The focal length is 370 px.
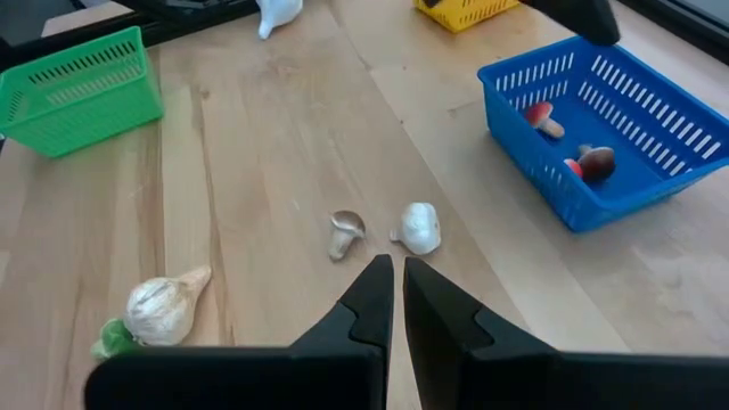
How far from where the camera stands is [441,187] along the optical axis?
307mm

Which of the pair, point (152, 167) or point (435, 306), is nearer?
point (435, 306)

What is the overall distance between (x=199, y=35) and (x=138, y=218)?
1.001ft

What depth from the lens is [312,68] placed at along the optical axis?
1.402 ft

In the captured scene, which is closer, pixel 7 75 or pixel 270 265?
pixel 270 265

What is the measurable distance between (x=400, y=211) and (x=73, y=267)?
282 millimetres

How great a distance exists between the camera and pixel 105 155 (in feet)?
1.28

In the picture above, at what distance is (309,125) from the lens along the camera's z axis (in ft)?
1.22

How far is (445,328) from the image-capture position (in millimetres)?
68

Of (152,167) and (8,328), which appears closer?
(8,328)

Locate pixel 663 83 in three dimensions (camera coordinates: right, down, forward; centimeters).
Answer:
(21.4, -8.9, 26.4)

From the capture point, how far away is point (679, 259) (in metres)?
0.25

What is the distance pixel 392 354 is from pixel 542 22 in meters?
0.40

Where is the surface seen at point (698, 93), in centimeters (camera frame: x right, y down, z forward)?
(29.7, -10.1, 32.7)

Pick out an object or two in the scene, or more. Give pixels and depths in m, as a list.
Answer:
- whitish bulb [422,227]: 0.256 m
- small mushroom [345,231]: 0.276 m

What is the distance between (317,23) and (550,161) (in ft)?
1.21

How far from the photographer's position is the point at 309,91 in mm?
403

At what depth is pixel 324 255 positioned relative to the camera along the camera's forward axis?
286 millimetres
